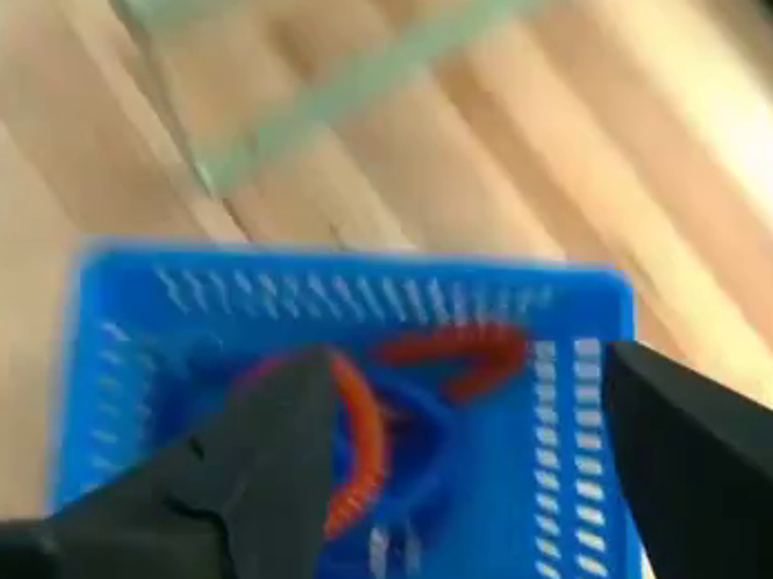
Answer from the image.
how far left-right is the blue basket at (186, 310) relative to the hand
Use inches. Count left as positive.
+3.2

How much more forward travel do the fingers need to be level with the blue basket at (186, 310) (inches)?
3.9

